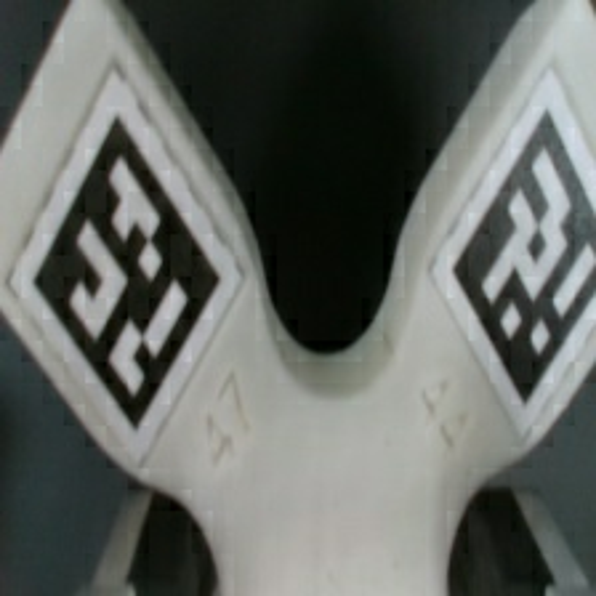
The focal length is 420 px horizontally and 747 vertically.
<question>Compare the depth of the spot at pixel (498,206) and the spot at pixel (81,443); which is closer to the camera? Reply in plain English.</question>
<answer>Depth-wise, of the spot at pixel (498,206) and the spot at pixel (81,443), the nearer is the spot at pixel (498,206).</answer>
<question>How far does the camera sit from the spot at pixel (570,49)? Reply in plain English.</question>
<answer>The distance between the lens and the spot at pixel (570,49) is 6.0 cm.</answer>
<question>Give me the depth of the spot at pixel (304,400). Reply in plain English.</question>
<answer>The depth of the spot at pixel (304,400) is 6.7 cm.</answer>
